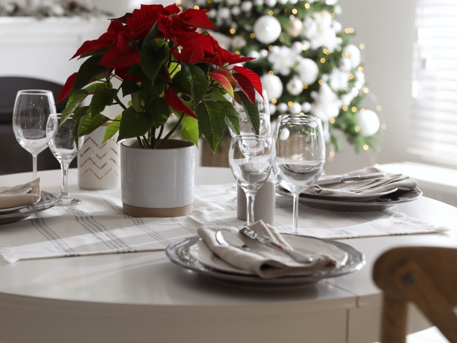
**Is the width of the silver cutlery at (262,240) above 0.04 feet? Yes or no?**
yes

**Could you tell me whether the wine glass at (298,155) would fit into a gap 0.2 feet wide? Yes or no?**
no

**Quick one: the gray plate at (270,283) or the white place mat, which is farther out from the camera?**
the white place mat

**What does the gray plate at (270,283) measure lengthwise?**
~0.8 feet

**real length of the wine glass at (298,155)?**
~0.6 feet

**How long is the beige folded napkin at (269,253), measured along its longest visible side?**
~0.6 feet

